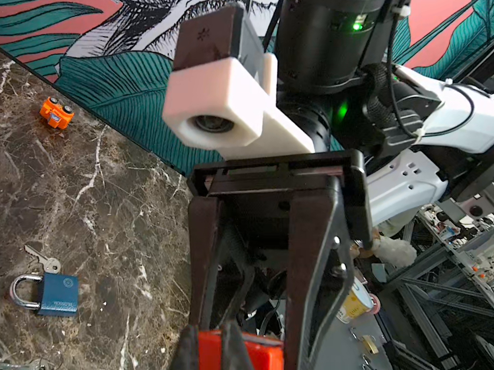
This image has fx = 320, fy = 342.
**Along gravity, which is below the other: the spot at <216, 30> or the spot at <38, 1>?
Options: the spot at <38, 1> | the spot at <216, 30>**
the spot at <38, 1>

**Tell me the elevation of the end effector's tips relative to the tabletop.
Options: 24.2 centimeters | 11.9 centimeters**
24.2 centimeters

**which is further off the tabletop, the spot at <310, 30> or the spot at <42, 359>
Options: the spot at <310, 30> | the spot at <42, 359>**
the spot at <310, 30>

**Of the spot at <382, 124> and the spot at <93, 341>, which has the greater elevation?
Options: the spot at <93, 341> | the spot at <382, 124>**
the spot at <382, 124>

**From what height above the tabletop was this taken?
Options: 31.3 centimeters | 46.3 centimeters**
31.3 centimeters

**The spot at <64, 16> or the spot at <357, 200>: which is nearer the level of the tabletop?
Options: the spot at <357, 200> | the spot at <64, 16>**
the spot at <64, 16>

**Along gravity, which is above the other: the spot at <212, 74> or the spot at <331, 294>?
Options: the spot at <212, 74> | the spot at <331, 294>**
the spot at <212, 74>

